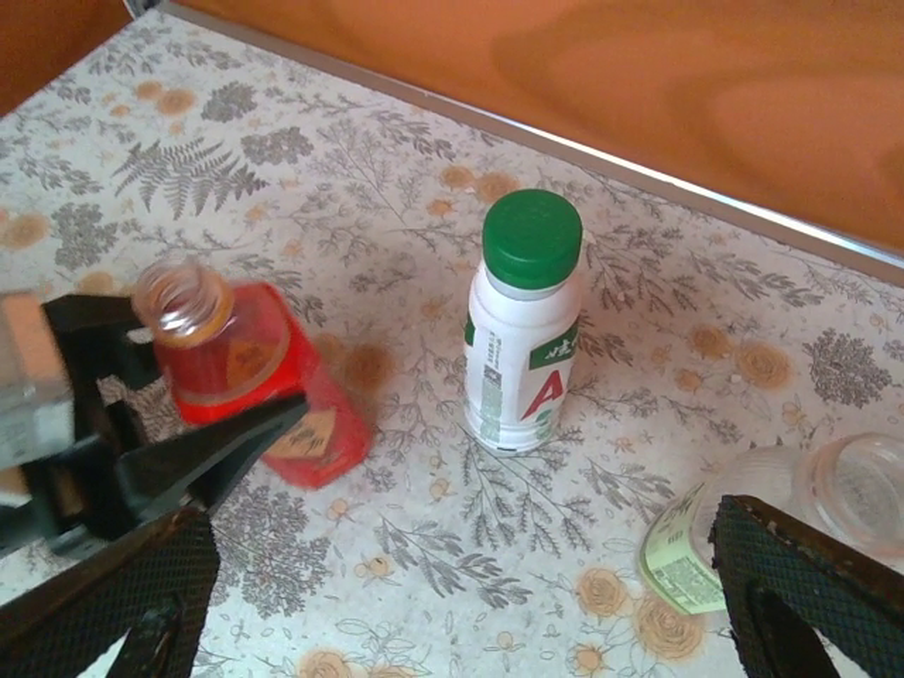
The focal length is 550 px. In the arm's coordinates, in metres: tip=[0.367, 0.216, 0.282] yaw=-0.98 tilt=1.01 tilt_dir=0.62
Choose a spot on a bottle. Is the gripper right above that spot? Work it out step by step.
Bottle: at (526, 288)
Spot straight below the gripper: (481, 628)
Gap right in the image ~ 0.023 m
Gap up in the image ~ 0.112 m
Image right, in the arm's axes = (cos(yaw), sin(yaw)) = (cos(-0.98), sin(-0.98)) = (0.557, -0.830)
Image up, in the arm's axes = (-sin(yaw), cos(yaw)) = (0.830, 0.557)
Move = gap right * image right + gap up * image up = 0.023 * (0.557, -0.830) + 0.112 * (0.830, 0.557) = (0.106, 0.043) m
Target = tip + move = (0.367, 0.216) + (0.106, 0.043) = (0.473, 0.259) m
Length of the move = sqrt(0.106**2 + 0.043**2) = 0.114 m
Lined up (within 0.02 m)? 0.114 >= 0.02, so no
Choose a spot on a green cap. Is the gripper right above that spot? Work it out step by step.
Green cap: at (531, 229)
Spot straight below the gripper: (481, 628)
Gap right in the image ~ 0.025 m
Gap up in the image ~ 0.128 m
Image right, in the arm's axes = (cos(yaw), sin(yaw)) = (cos(-0.98), sin(-0.98)) = (0.557, -0.830)
Image up, in the arm's axes = (-sin(yaw), cos(yaw)) = (0.830, 0.557)
Move = gap right * image right + gap up * image up = 0.025 * (0.557, -0.830) + 0.128 * (0.830, 0.557) = (0.120, 0.051) m
Target = tip + move = (0.367, 0.216) + (0.120, 0.051) = (0.487, 0.267) m
Length of the move = sqrt(0.120**2 + 0.051**2) = 0.130 m
Lined up (within 0.02 m)? 0.130 >= 0.02, so no
